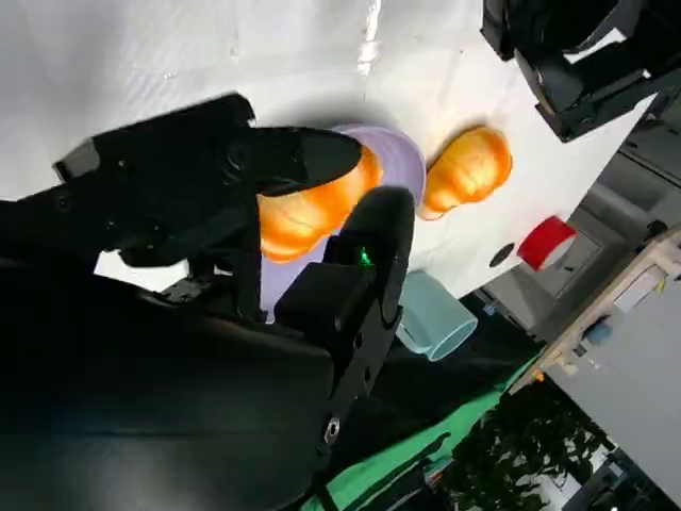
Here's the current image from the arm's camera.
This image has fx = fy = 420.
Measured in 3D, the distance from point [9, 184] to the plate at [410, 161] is 25.1 cm.
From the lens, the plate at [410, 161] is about 32.5 cm away.
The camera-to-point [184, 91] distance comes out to 20.7 cm.
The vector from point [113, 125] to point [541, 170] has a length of 51.0 cm.
